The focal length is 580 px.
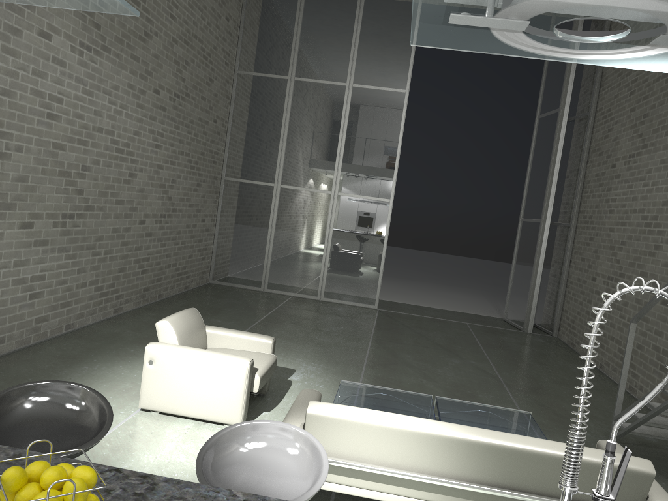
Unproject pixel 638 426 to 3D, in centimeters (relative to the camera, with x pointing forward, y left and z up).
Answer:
(480, -253, -146)

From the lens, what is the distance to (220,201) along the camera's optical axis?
10.9 m

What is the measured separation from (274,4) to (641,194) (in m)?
7.01

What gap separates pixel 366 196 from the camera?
10584 millimetres

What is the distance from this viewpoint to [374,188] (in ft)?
34.6

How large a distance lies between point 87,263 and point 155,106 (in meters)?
2.40

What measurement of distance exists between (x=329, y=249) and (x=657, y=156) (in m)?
5.51

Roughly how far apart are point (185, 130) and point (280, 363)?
4.31 meters

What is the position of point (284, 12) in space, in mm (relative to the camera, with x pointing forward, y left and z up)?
(10555, 911, 4350)

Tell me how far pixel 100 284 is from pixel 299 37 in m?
5.99

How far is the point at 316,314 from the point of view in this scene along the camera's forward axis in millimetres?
9352

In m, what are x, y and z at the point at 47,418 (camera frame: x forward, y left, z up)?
(2.22, 1.10, -0.65)

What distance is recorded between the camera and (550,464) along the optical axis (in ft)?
9.73

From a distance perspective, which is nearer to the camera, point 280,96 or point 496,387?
point 496,387

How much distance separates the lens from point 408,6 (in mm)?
10292

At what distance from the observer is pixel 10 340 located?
5407mm

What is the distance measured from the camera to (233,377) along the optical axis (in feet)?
14.2

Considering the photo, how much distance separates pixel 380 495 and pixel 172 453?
58.5 inches

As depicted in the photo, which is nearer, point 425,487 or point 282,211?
point 425,487

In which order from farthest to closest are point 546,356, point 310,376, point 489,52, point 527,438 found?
point 546,356
point 310,376
point 527,438
point 489,52

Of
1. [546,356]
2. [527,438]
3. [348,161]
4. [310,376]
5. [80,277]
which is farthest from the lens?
[348,161]

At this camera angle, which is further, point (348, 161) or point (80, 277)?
point (348, 161)

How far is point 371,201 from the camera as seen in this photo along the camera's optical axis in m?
10.6
